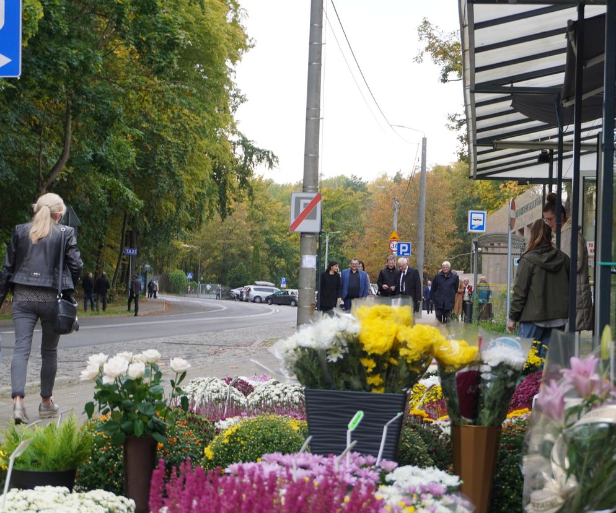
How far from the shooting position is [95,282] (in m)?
40.2

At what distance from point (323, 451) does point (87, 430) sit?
154 cm

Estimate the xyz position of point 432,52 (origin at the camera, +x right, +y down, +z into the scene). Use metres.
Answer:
(4.03, -6.62, 28.70)

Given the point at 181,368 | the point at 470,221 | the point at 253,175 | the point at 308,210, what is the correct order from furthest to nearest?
the point at 253,175 > the point at 470,221 > the point at 308,210 > the point at 181,368

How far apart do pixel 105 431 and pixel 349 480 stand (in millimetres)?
1725

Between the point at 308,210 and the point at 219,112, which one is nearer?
the point at 308,210

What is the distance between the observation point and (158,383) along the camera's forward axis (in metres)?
4.10

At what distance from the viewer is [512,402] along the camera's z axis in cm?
613

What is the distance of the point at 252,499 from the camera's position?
2152mm

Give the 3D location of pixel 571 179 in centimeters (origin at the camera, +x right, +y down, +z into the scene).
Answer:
(398, -117, 1341)

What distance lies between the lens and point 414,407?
561 centimetres

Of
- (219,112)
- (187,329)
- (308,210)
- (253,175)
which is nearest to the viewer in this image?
(308,210)

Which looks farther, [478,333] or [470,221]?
[470,221]

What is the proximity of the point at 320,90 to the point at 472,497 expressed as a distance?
10923mm

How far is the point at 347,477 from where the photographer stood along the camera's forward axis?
263cm

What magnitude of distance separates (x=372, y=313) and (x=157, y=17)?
19.5 m

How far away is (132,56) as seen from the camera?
29.3 metres

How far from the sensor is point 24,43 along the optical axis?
1766 centimetres

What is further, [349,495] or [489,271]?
[489,271]

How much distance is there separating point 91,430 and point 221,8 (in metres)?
31.9

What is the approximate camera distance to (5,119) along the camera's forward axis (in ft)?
78.6

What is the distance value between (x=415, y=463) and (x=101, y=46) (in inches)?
903

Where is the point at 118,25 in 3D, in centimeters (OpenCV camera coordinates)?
(-462, -565, 2161)
